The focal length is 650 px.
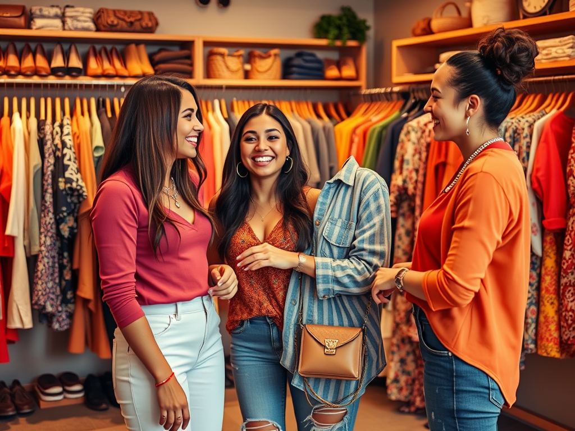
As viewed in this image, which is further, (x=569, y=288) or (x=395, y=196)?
(x=395, y=196)

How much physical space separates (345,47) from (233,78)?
38.9 inches

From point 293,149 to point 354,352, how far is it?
743 mm

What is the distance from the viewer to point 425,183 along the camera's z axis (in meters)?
3.54

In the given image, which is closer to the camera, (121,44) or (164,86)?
(164,86)

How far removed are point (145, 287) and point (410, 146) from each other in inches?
86.2

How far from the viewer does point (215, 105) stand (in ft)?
14.1

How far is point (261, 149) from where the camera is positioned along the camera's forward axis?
7.22 ft

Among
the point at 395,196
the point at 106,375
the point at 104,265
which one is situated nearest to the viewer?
the point at 104,265

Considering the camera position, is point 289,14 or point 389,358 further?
point 289,14

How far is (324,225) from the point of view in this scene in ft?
7.03

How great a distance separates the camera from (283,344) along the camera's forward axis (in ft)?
6.87

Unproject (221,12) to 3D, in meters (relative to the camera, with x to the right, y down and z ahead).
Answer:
(-0.48, -1.48, 4.72)

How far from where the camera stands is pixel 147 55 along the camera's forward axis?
4.30 meters

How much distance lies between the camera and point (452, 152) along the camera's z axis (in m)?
3.36

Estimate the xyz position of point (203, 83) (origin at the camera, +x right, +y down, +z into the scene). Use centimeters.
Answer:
(-55, -87, 430)

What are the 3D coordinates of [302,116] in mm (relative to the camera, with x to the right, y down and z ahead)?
(105, -696, 4570)

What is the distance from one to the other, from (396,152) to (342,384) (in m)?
1.92

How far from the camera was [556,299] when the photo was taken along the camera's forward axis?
3170mm

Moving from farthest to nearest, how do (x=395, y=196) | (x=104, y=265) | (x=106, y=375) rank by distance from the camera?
(x=106, y=375) > (x=395, y=196) > (x=104, y=265)

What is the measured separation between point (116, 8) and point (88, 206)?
1533 mm

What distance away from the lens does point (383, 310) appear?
3930mm

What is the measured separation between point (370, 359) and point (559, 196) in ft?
4.83
